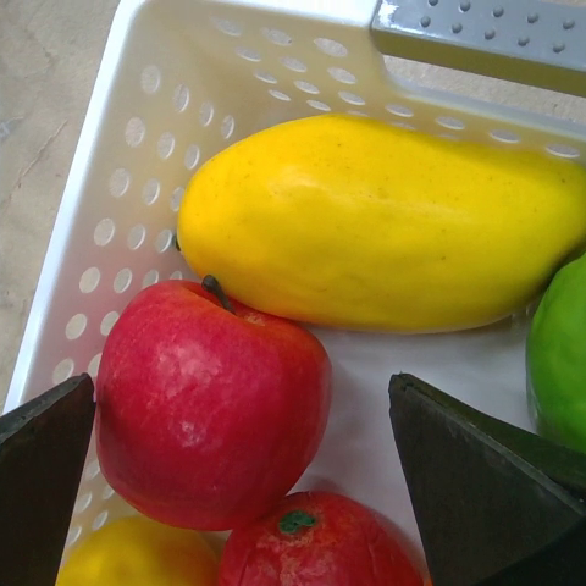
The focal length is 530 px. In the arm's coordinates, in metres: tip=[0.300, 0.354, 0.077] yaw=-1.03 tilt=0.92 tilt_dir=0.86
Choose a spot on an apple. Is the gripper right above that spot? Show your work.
Apple: pixel (209, 403)
Going straight down, the gripper lands at: (241, 394)
Gap right in the image ≈ -0.001 m
Gap up in the image ≈ 0.000 m
Image right, in the arm's axes = (cos(yaw), sin(yaw)) = (cos(-1.03), sin(-1.03)) = (0.515, -0.857)
Image up, in the arm's axes = (-sin(yaw), cos(yaw)) = (0.857, 0.515)
Move = gap right * image right + gap up * image up = -0.001 * (0.515, -0.857) + 0.000 * (0.857, 0.515) = (-0.001, 0.001) m
New position = tip + move = (0.300, 0.354) + (-0.001, 0.001) = (0.299, 0.355) m
Length of the move = sqrt((-0.001)^2 + 0.001^2) = 0.001 m
Lined up (within 0.02 m)? 0.001 < 0.02, so yes
